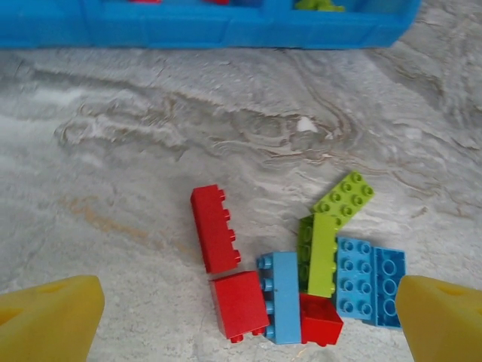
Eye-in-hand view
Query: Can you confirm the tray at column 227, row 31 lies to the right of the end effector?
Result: nope
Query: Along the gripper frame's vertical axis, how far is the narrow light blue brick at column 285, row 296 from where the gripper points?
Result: down: 96 mm
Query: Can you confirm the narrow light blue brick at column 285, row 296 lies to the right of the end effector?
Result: yep
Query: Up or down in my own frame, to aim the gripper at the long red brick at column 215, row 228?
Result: down
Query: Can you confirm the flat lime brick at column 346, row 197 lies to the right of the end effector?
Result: yep
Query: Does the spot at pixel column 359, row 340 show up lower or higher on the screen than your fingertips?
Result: lower
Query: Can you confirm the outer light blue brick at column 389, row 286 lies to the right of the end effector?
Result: yep
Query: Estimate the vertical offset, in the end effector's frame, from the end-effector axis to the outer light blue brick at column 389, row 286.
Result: down: 119 mm
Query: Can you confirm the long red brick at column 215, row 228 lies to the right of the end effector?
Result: nope
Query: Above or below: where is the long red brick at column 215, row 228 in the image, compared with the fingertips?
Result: above
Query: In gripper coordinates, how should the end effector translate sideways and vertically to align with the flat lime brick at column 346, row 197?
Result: right: 91 mm, then down: 61 mm
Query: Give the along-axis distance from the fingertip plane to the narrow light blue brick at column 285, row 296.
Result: 89 mm
